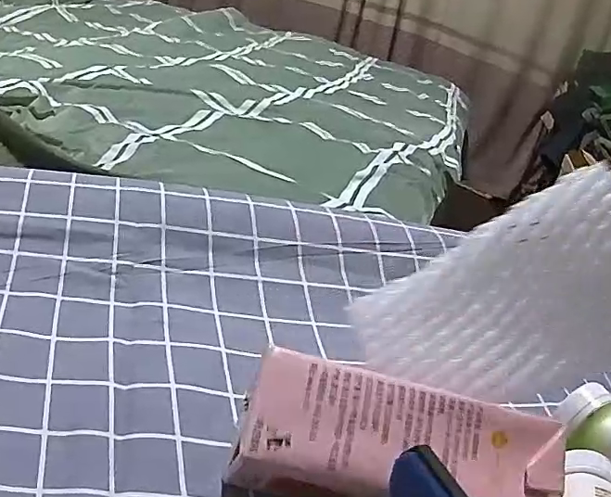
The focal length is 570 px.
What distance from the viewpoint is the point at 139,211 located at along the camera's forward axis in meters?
0.306

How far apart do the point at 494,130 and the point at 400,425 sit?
2.903 metres

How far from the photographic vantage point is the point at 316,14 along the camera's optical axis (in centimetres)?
293.1

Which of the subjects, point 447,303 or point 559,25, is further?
point 559,25

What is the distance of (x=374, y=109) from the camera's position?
1446 millimetres

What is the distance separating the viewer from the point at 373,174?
37.54 inches

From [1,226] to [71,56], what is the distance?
116.1 cm

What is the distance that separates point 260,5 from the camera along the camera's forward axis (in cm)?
298.0

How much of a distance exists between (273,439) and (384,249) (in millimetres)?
202

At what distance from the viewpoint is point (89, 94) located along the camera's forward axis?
1.027m

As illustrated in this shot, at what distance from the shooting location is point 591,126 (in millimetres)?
2045

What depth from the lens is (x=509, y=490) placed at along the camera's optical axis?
17.1 centimetres

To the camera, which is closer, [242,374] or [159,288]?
[242,374]

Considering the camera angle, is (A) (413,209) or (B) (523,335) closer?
(B) (523,335)

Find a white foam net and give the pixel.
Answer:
(511, 293)

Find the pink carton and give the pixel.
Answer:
[390, 446]

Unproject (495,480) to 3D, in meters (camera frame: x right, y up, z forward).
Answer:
(0.067, -0.073, 0.172)

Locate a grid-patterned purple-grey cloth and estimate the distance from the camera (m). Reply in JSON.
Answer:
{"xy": [10, 339], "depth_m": 0.219}

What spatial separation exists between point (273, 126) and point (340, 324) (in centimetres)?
82.4

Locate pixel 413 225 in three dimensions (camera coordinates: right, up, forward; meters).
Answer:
(0.073, 0.016, 0.382)
